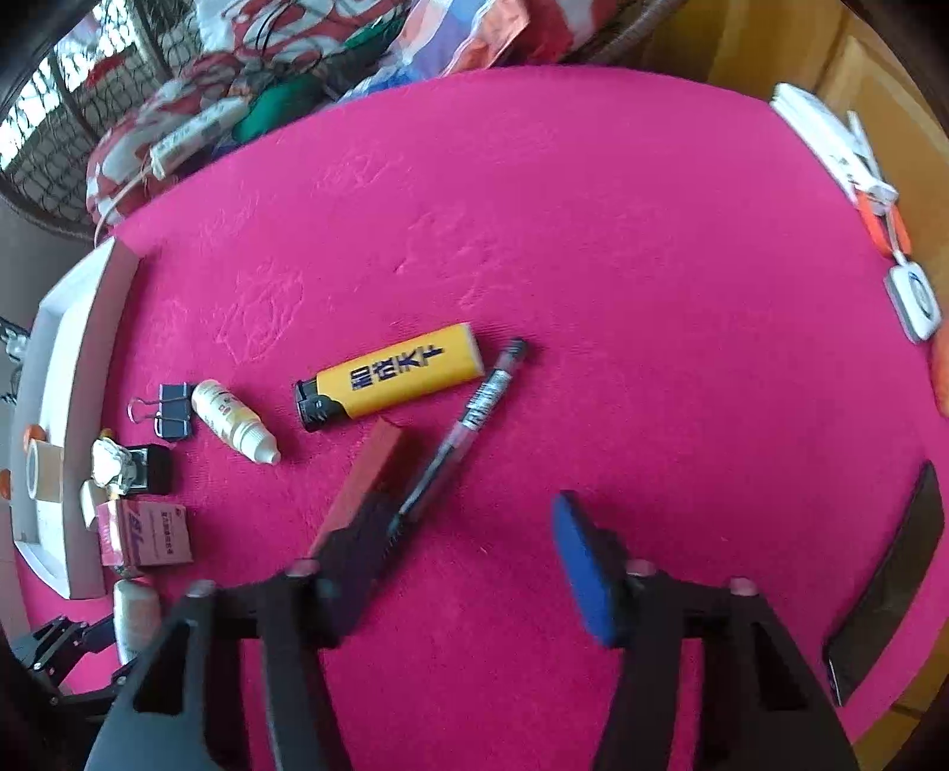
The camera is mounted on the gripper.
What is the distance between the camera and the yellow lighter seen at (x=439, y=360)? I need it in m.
0.131 metres
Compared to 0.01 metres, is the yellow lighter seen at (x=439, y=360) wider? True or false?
true
